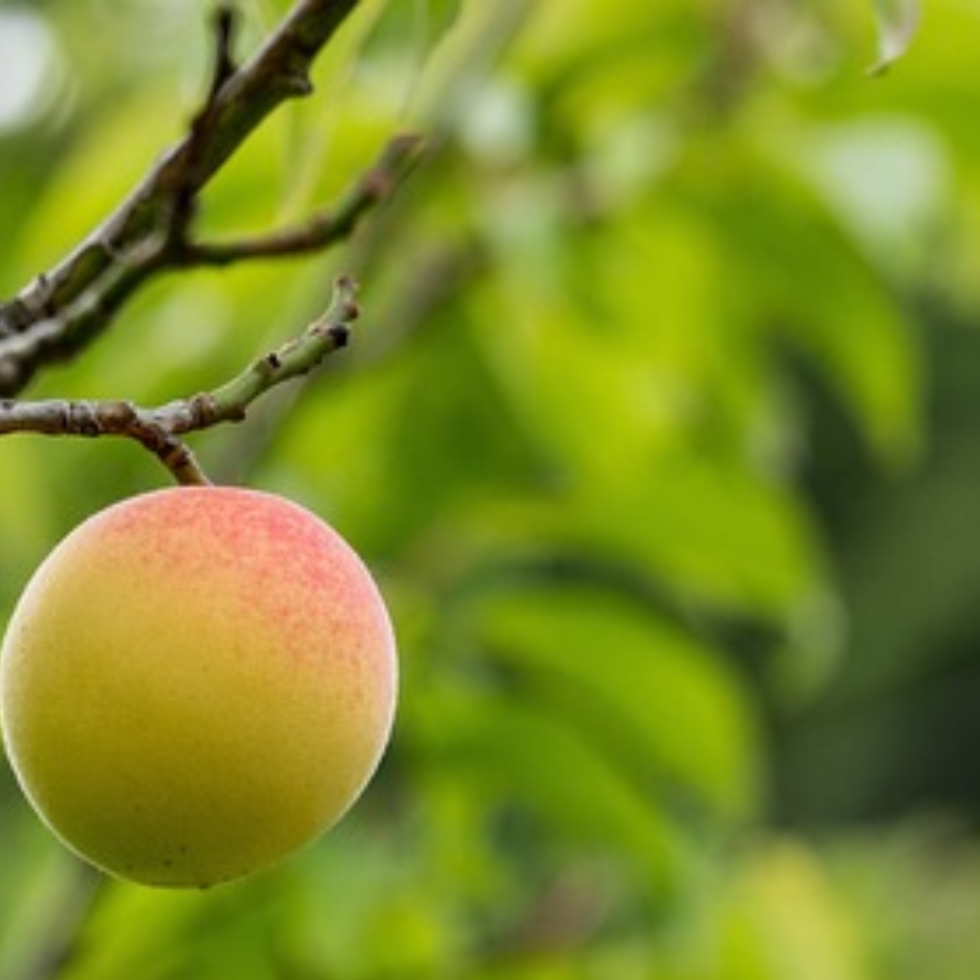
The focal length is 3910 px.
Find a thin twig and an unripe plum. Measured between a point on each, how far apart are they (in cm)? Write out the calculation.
Thin twig: at (173, 414), depth ~ 34.3 cm
Unripe plum: at (197, 684), depth ~ 34.8 cm
Gap across the image ~ 2.4 cm
Depth gap = 34.8 - 34.3 = 0.5 cm
Straight-line distance = sqrt(gap across the image**2 + depth gap**2) = sqrt(2.4**2 + 0.5**2) = 2.5 cm
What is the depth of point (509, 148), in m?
0.619
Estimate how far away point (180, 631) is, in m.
0.347
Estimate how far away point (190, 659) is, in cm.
34.8
